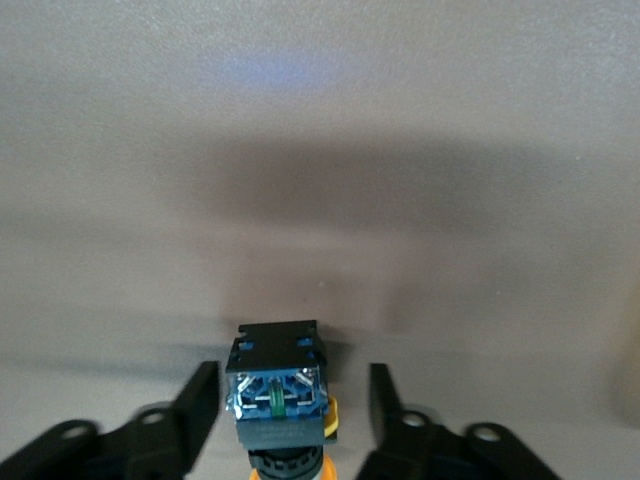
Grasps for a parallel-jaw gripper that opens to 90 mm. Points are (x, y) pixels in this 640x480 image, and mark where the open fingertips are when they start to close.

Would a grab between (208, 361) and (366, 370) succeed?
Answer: Yes

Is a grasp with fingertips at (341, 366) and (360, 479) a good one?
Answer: No

